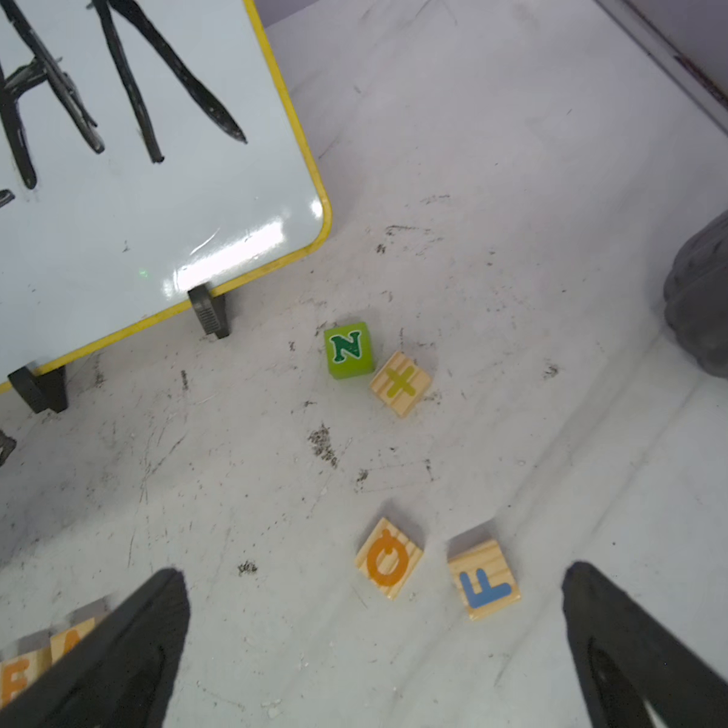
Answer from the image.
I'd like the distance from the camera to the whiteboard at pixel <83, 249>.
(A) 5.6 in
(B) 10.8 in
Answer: B
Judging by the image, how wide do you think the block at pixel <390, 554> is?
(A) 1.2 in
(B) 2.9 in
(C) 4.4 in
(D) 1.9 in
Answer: A
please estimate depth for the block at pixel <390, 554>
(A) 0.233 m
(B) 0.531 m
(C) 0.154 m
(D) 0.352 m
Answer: A
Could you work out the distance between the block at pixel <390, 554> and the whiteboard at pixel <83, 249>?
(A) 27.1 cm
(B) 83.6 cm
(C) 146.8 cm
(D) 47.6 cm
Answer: A
